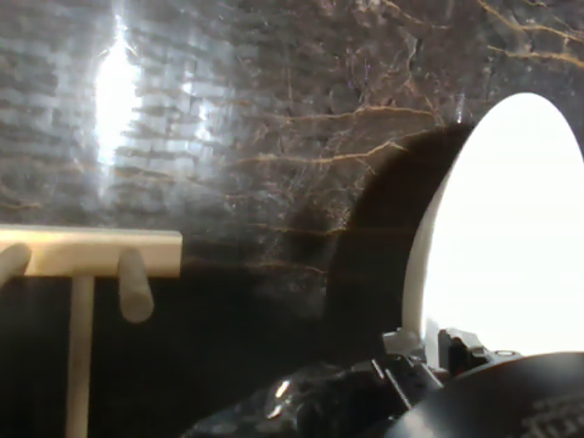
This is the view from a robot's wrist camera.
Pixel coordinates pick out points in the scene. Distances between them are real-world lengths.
Say how far pixel (74, 223) is from pixel (447, 66).
Answer:
Straight line: 8 inches.
distance camera pixel (357, 211)
Answer:
The camera is 11 inches from pixel (357, 211).
Depth to pixel (447, 66), please.
Answer:
Close to 12 inches.
What distance separates pixel (372, 310) from pixel (138, 389)?
Answer:
Straight line: 5 inches.
Depth estimate for pixel (284, 130), please.
Answer:
I'd estimate 11 inches.
Judging by depth only, is pixel (74, 223) nearer to the viewer than pixel (372, 310)?
Answer:
Yes
